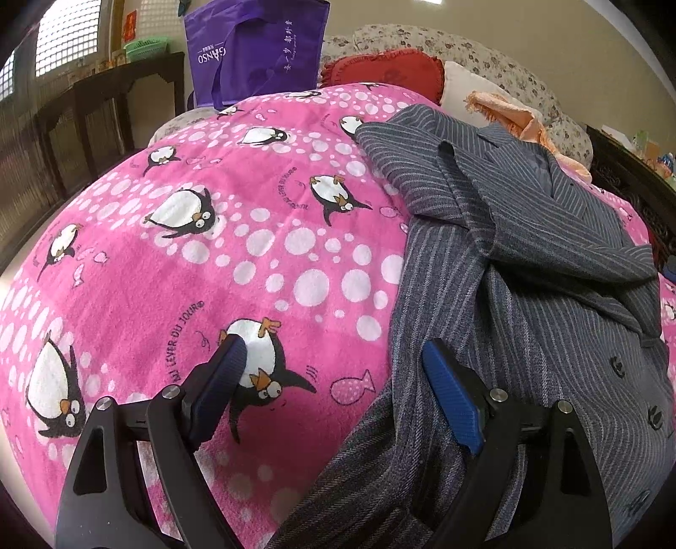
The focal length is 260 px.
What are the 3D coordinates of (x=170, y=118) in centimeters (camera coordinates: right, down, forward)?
(-113.1, -109.3, 128.2)

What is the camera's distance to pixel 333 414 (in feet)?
0.32

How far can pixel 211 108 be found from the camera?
0.48 meters

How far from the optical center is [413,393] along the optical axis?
94 millimetres

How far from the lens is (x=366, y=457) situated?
8.2 centimetres

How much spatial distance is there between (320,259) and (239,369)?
0.255 feet

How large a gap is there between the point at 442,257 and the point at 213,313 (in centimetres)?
12.4

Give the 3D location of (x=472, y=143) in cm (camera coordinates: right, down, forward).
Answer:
(17.0, -16.3, 25.6)

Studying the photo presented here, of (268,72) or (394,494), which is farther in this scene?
(268,72)

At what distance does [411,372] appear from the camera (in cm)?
10.1

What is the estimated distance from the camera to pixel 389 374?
111 mm

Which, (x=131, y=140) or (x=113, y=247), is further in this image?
(x=131, y=140)

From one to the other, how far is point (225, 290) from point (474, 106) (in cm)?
84.7

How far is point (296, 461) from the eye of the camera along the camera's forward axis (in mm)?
81

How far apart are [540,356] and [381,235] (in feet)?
0.41

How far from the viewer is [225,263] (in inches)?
5.37
